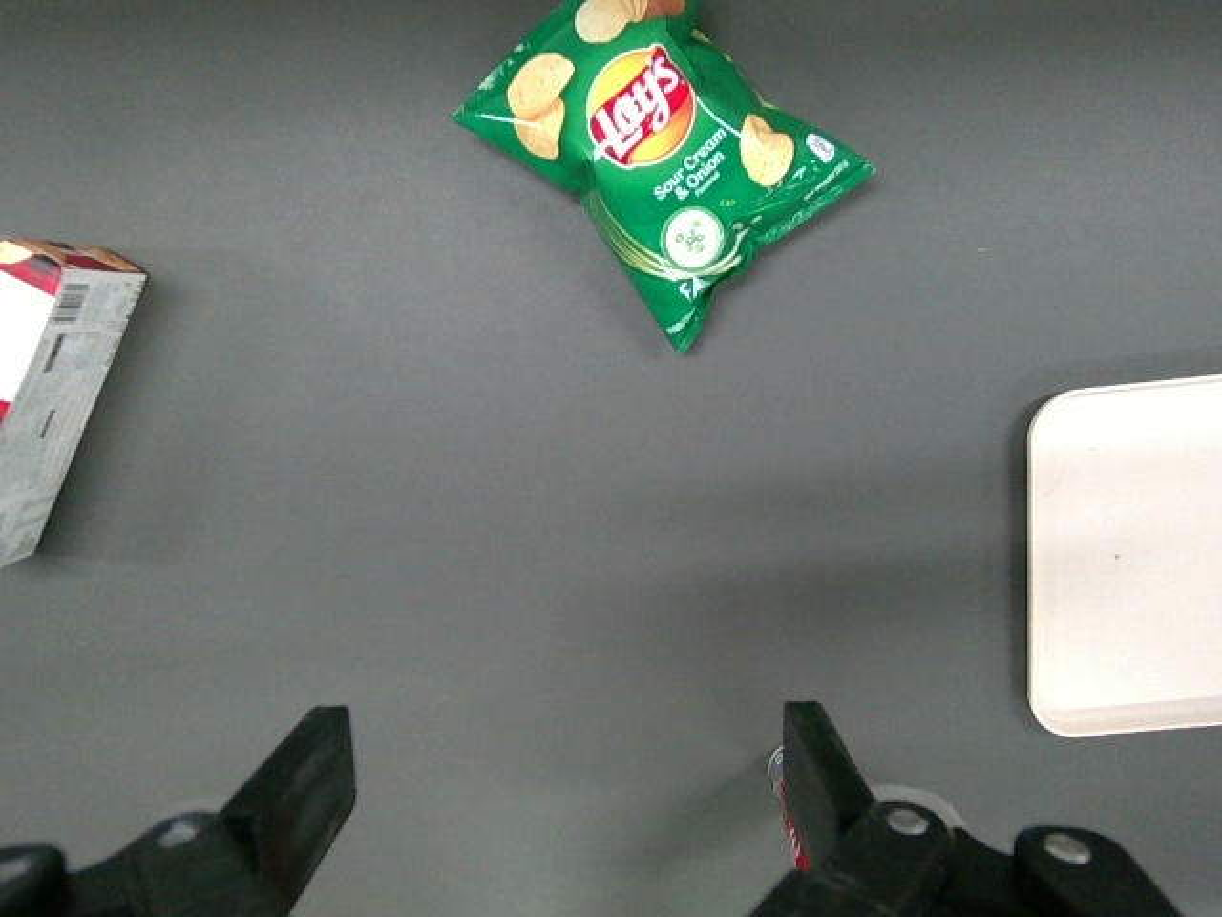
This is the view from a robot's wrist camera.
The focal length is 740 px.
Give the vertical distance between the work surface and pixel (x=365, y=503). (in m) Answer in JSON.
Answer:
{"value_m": 0.000}
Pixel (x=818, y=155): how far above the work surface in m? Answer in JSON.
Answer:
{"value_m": 0.051}
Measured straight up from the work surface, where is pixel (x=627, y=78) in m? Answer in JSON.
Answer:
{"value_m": 0.072}
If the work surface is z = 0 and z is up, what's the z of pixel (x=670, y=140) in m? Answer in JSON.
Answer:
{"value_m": 0.072}
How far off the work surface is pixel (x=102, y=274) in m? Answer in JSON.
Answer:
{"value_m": 0.047}
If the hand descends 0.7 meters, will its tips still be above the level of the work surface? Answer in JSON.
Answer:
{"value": false}
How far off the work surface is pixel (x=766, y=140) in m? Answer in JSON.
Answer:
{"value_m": 0.062}
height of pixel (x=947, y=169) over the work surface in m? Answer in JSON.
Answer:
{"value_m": 0.000}
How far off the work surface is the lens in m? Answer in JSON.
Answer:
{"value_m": 0.532}
